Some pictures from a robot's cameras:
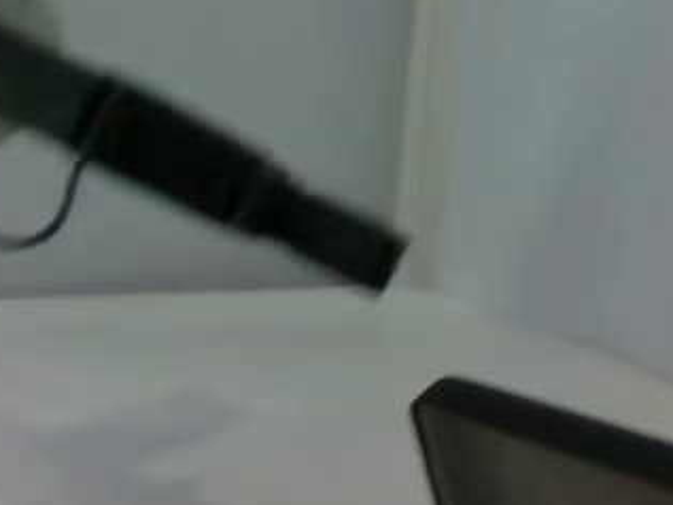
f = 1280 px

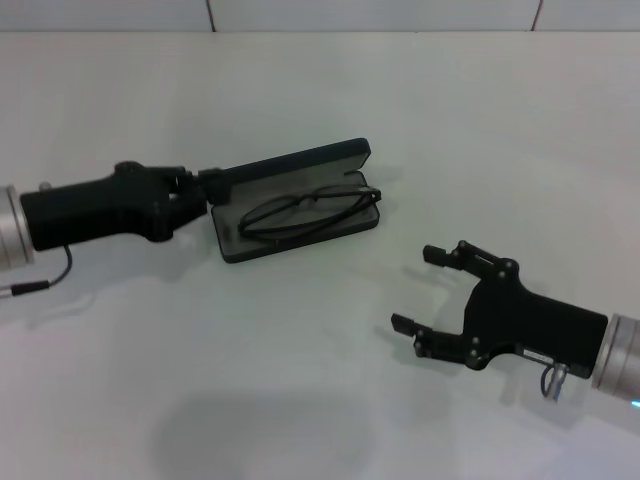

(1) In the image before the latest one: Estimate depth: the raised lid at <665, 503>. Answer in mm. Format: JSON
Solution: {"result_mm": 336}
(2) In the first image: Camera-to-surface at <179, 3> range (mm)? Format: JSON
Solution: {"result_mm": 764}
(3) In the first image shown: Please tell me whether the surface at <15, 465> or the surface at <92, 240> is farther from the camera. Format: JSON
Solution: {"result": "surface at <92, 240>"}
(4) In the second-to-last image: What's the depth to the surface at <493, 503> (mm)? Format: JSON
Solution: {"result_mm": 384}
